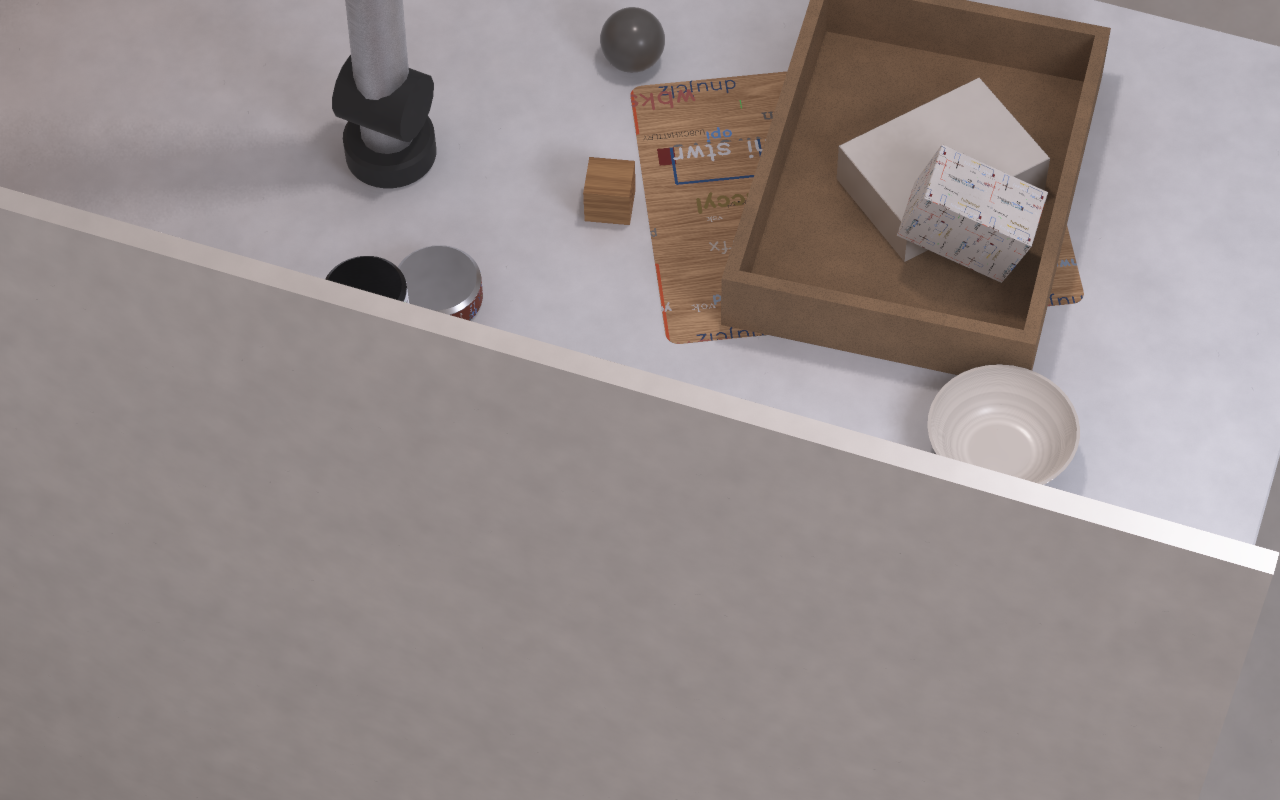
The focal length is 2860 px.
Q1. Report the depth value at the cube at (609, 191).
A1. 2.80 metres.

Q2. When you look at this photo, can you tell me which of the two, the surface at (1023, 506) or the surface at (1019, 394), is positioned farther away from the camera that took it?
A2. The surface at (1019, 394).

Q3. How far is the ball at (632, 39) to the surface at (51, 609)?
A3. 0.83 metres.

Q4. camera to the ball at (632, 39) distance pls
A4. 2.89 metres.

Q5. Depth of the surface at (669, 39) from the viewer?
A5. 2.96 metres.

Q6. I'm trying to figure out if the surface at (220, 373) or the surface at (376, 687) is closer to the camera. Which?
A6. The surface at (220, 373).

